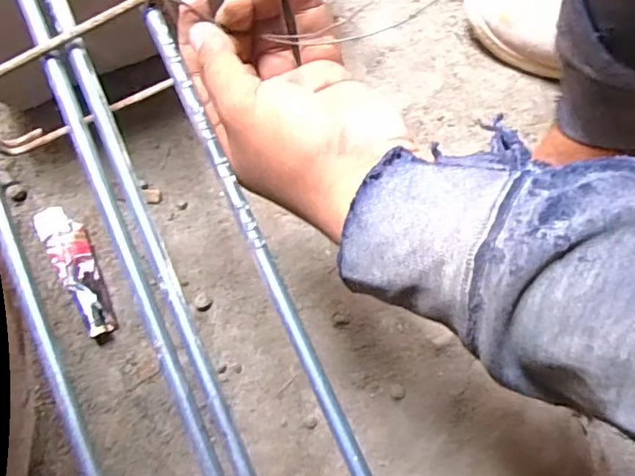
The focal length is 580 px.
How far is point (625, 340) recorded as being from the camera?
0.177 metres

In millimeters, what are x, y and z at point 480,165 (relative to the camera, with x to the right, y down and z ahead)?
(63, -28, 222)

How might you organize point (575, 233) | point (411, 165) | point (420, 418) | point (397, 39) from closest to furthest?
point (575, 233)
point (411, 165)
point (420, 418)
point (397, 39)

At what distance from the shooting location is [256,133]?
0.760ft

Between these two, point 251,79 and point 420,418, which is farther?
point 420,418

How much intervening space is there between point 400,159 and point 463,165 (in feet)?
0.082

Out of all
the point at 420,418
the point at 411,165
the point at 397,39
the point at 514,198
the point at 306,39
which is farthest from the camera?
the point at 397,39

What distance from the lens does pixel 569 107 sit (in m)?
0.368

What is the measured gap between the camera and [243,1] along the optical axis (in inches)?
10.60

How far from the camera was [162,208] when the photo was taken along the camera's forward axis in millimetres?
469

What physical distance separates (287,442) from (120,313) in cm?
15.9

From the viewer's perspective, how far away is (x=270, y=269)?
24.3cm

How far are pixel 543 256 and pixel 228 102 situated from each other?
13.6 cm

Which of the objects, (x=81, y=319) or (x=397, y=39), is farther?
(x=397, y=39)

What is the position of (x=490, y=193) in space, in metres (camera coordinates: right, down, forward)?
(0.063, -0.016, 0.210)

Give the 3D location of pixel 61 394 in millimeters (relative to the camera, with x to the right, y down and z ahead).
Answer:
(-104, 64, 235)

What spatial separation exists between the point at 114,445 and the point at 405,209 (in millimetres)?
308

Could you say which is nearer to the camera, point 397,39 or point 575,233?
point 575,233

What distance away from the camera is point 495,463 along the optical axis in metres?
0.407

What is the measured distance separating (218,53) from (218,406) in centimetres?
14.8

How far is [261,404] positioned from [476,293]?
0.273 m

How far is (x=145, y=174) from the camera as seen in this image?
1.564 ft

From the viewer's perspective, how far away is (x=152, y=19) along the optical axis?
0.271 m
